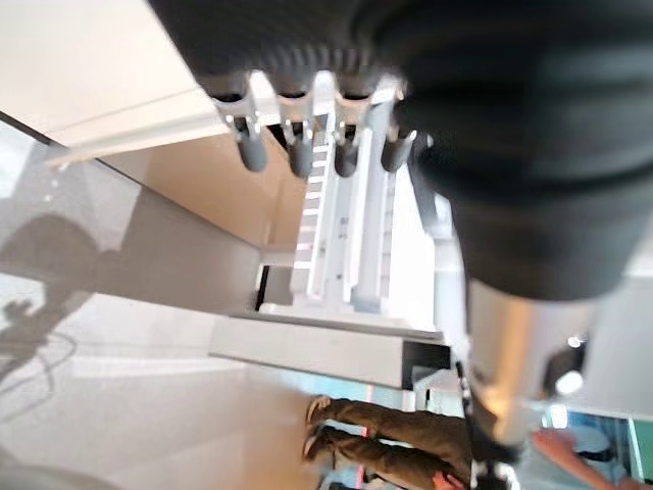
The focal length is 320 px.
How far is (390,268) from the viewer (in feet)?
1.260

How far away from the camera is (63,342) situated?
0.707 m

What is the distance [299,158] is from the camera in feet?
0.580

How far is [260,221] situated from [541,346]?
41.69 inches

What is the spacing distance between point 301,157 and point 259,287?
1097 mm

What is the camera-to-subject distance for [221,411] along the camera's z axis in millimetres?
1024

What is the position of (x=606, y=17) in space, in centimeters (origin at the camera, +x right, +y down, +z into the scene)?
(3.6, -3.2, 4.1)

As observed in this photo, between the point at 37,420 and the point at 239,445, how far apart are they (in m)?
0.583

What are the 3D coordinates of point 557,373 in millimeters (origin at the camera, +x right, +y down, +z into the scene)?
(64, 31, 92)

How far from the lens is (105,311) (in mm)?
780

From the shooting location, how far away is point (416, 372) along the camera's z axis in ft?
0.928

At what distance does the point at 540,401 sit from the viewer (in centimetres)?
10.5

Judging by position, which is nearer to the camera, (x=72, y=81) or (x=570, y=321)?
(x=570, y=321)

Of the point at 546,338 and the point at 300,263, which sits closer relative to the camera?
the point at 546,338

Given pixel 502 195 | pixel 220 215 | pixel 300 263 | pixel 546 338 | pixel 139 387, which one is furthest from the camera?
pixel 220 215

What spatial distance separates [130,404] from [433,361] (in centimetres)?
84.1

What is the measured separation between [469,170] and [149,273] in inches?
38.35

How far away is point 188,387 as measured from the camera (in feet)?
3.071

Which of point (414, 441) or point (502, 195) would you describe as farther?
point (414, 441)

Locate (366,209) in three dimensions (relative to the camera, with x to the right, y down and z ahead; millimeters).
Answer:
(45, -74, 435)

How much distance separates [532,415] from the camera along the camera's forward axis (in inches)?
4.51

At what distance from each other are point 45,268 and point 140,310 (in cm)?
22.1

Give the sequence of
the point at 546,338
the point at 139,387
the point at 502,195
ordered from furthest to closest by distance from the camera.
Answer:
the point at 139,387 > the point at 546,338 > the point at 502,195
